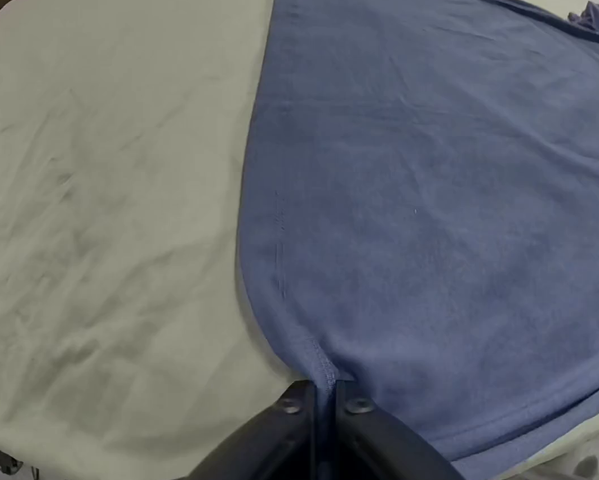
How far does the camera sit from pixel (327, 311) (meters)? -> about 0.140 m
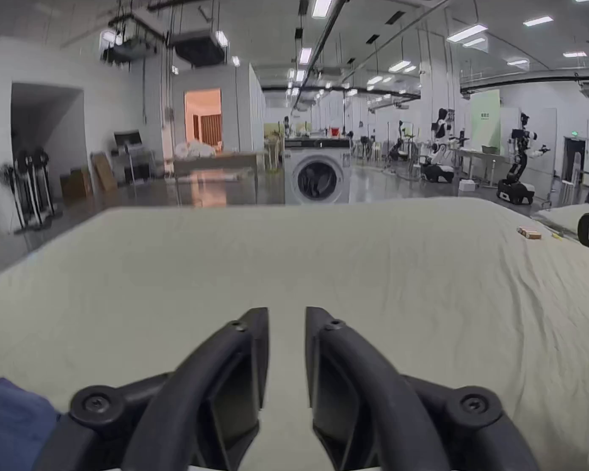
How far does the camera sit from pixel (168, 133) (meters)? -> about 5.661 m
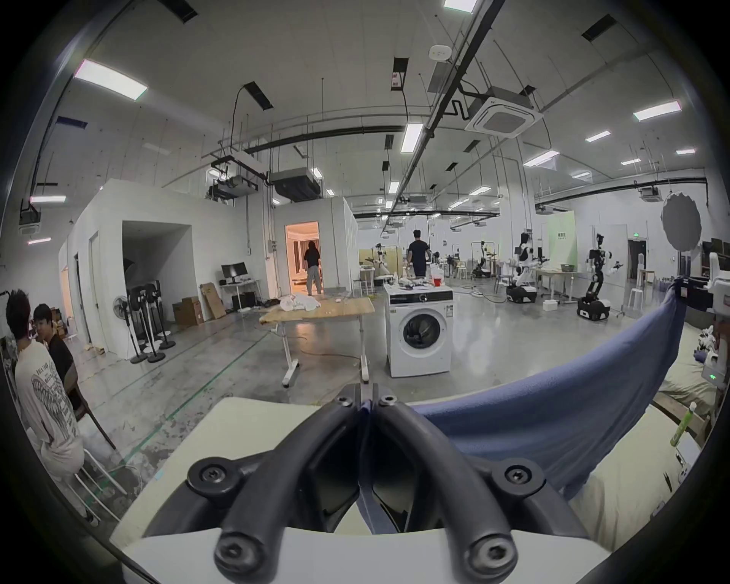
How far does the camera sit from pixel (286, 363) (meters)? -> about 2.306 m
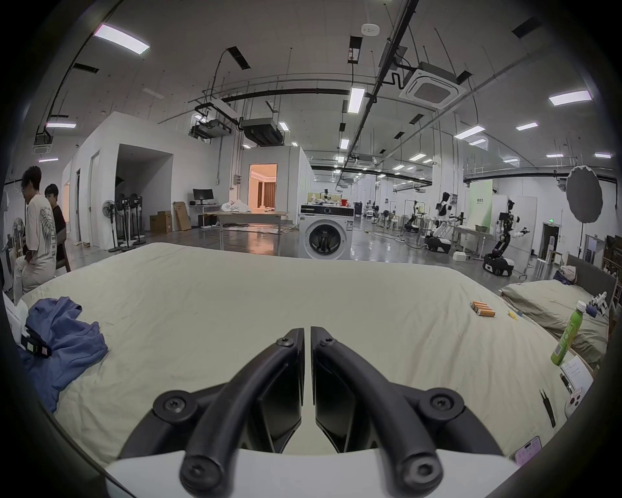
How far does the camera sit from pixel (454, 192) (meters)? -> about 5.216 m
